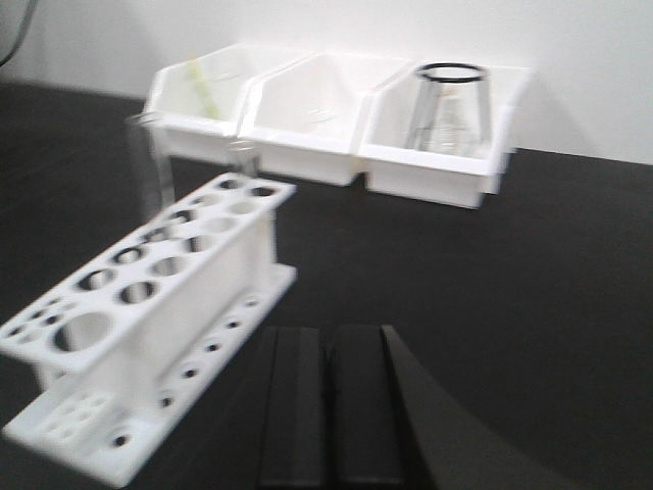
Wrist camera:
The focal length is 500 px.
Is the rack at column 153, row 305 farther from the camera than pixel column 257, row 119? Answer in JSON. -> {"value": false}
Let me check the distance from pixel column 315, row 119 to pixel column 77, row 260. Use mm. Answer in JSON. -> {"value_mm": 390}
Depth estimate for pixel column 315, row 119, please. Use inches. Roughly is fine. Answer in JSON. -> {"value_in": 30}
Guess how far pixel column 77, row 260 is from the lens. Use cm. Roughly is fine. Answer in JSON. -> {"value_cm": 53}
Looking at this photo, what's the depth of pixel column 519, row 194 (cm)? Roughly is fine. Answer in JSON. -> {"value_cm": 65}
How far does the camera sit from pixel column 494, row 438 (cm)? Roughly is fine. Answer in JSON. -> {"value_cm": 8}
